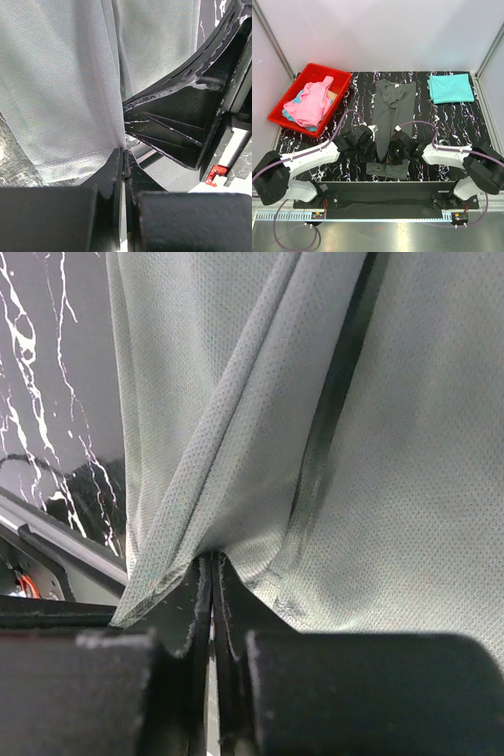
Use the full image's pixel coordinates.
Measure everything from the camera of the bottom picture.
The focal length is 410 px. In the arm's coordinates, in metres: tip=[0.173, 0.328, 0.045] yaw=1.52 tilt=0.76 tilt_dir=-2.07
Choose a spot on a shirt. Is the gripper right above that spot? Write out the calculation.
Shirt: pixel (422, 409)
Going straight down, the gripper lands at: (265, 521)
Offset right in the picture ≈ 0.048 m
Offset up in the picture ≈ 0.059 m
Picture right, in the arm's axes = (cos(yaw), sin(yaw)) = (cos(1.52), sin(1.52)) = (0.051, 0.999)
Picture up, in the arm's axes = (-sin(yaw), cos(yaw)) = (-0.999, 0.051)
Move = offset right × picture right + offset up × picture up = 0.048 × (0.051, 0.999) + 0.059 × (-0.999, 0.051) = (-0.056, 0.051) m
Target = tip + move = (0.173, 0.328) + (-0.056, 0.051) = (0.117, 0.379) m
Distance to move = √((-0.056)² + 0.051²) = 0.076 m
Lined up (within 0.02 m)? 0.076 ≥ 0.02, so no
